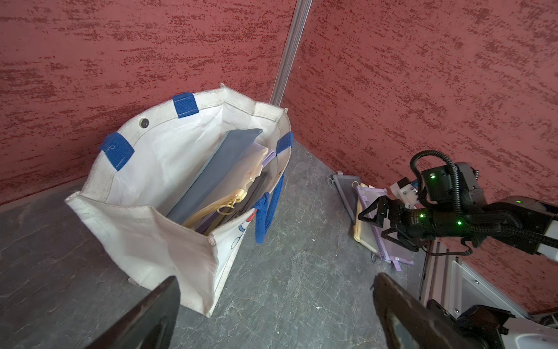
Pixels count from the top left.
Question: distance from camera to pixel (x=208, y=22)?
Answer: 43.6 cm

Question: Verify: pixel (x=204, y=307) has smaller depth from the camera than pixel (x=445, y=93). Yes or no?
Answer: yes

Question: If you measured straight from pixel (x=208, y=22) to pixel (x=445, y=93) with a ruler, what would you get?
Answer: 59.0 cm

